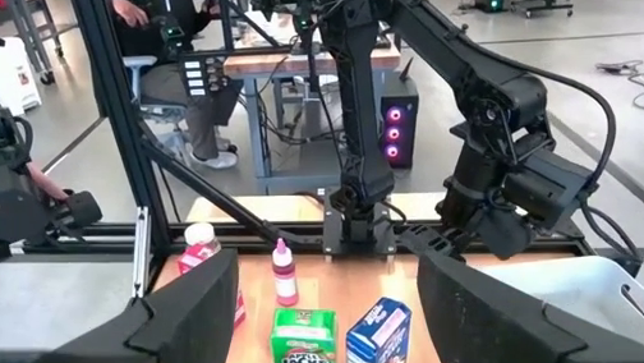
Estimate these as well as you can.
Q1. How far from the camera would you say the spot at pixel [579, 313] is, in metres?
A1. ~0.612 metres

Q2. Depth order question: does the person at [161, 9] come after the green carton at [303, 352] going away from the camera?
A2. yes

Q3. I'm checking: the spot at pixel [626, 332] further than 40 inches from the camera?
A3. no

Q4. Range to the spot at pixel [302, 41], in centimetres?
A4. ~189.7 centimetres

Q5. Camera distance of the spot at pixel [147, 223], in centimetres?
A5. ~69.5 centimetres

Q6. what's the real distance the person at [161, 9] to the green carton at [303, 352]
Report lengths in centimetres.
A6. ~182.6 centimetres

